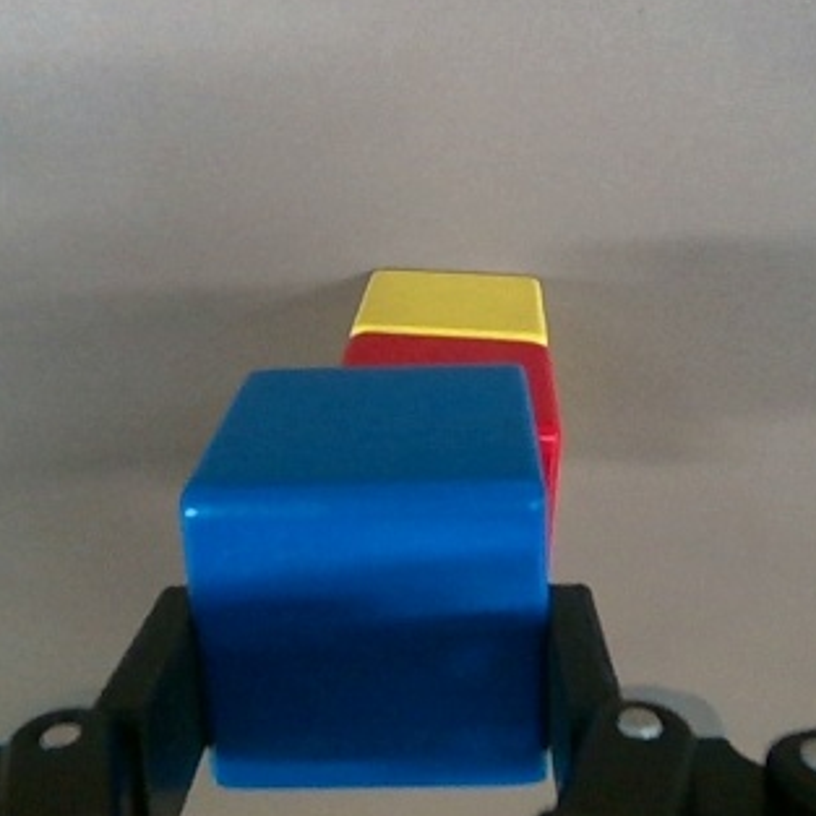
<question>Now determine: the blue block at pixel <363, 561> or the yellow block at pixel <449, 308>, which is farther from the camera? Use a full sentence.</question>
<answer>Between the yellow block at pixel <449, 308> and the blue block at pixel <363, 561>, the one that lies farther from the camera is the yellow block.</answer>
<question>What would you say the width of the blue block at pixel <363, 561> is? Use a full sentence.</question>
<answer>Measured across, the blue block at pixel <363, 561> comes to 4.9 cm.</answer>
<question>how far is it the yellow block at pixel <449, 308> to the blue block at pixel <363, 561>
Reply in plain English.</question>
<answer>Straight-line distance, the yellow block at pixel <449, 308> to the blue block at pixel <363, 561>: 13.5 cm.</answer>
